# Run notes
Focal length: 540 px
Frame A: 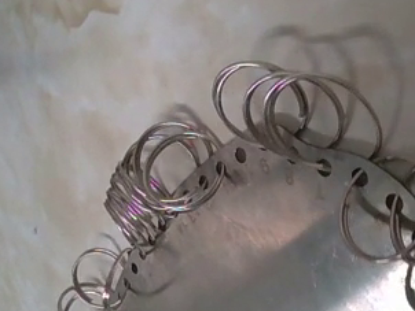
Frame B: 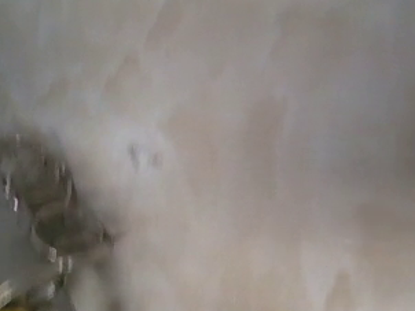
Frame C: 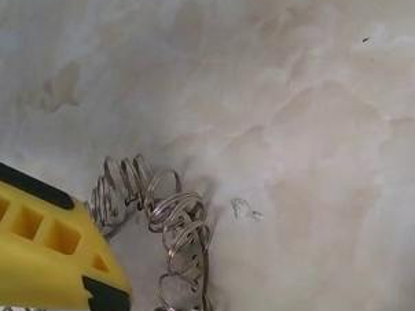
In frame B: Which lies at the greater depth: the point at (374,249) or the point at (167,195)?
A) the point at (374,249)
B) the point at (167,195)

B) the point at (167,195)

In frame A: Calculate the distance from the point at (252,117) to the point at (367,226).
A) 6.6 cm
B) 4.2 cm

B) 4.2 cm

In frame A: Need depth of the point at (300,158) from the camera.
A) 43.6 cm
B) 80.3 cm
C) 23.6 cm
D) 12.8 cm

D) 12.8 cm

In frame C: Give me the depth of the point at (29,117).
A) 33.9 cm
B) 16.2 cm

A) 33.9 cm

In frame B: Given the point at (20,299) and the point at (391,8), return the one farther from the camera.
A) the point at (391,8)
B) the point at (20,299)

B) the point at (20,299)

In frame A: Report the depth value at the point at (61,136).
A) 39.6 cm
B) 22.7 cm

B) 22.7 cm

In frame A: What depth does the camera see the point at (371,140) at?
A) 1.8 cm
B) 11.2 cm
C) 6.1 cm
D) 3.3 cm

B) 11.2 cm

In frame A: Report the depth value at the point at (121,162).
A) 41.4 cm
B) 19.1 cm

B) 19.1 cm

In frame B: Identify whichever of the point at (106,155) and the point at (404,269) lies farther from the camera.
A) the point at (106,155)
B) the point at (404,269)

A) the point at (106,155)

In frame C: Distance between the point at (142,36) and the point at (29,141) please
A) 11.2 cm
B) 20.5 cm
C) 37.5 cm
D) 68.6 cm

A) 11.2 cm

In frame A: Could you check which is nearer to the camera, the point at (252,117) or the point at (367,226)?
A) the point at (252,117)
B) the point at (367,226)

B) the point at (367,226)

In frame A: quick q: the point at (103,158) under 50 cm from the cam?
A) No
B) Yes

B) Yes

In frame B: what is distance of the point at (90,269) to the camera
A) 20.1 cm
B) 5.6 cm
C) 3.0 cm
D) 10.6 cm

A) 20.1 cm

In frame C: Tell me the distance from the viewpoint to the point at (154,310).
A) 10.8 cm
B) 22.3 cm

B) 22.3 cm

